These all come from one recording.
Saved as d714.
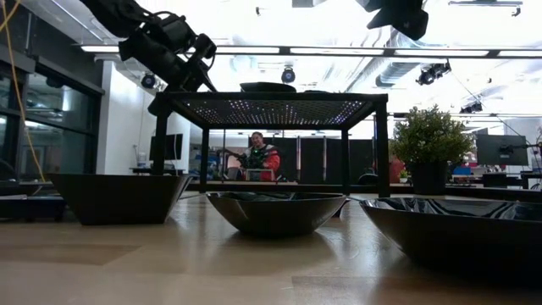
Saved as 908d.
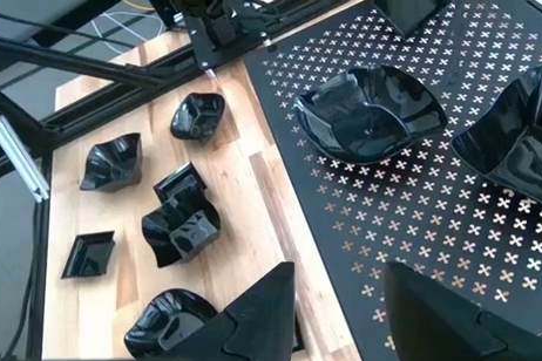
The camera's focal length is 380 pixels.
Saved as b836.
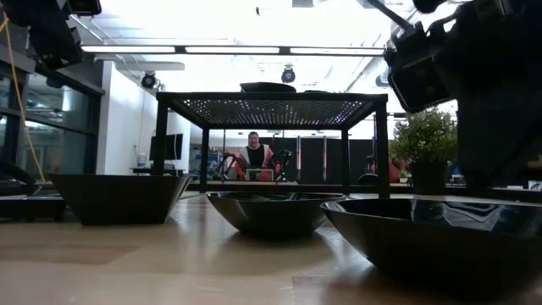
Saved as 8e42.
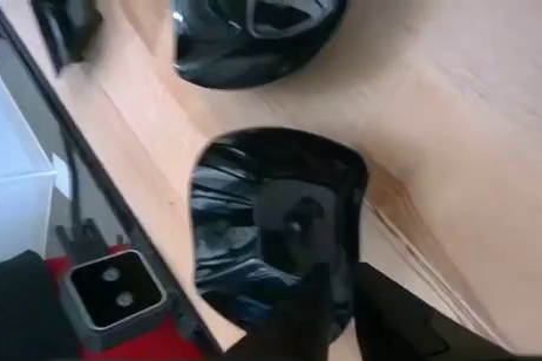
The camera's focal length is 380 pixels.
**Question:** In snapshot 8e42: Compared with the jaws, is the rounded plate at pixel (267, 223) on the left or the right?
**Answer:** left

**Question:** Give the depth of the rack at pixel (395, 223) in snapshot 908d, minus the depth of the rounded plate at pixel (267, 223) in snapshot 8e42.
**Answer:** 10.8 cm

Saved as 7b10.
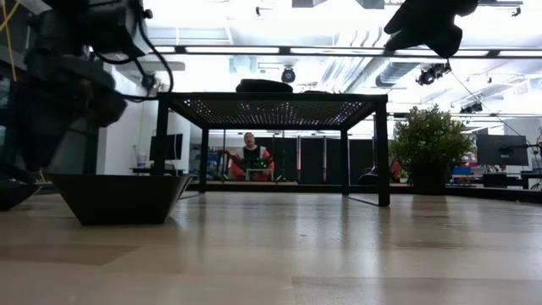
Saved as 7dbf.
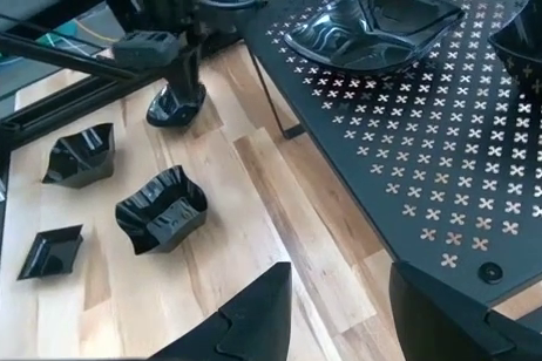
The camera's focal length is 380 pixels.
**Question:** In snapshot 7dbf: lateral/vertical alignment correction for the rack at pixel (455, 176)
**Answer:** right 6.3 cm, up 0.5 cm

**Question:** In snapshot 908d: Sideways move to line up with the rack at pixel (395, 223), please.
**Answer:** right 4.3 cm

